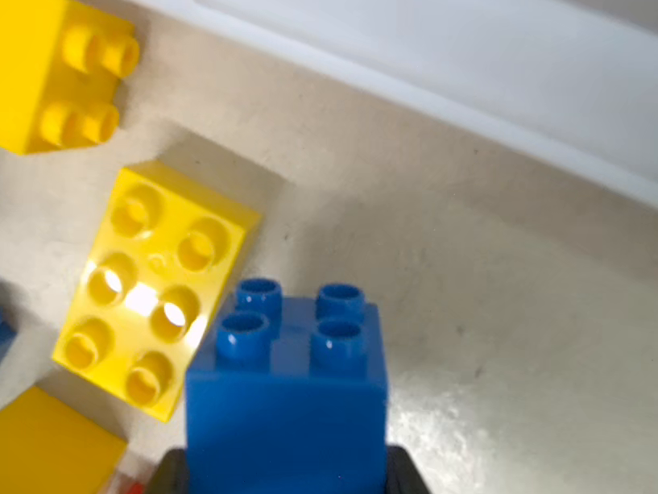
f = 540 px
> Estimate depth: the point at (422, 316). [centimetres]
~13.9 cm
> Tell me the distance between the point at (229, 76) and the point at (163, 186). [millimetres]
~32 mm
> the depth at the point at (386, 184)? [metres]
~0.133 m
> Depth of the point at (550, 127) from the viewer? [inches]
~3.6 in
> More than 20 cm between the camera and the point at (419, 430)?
No
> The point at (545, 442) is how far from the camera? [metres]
~0.143 m
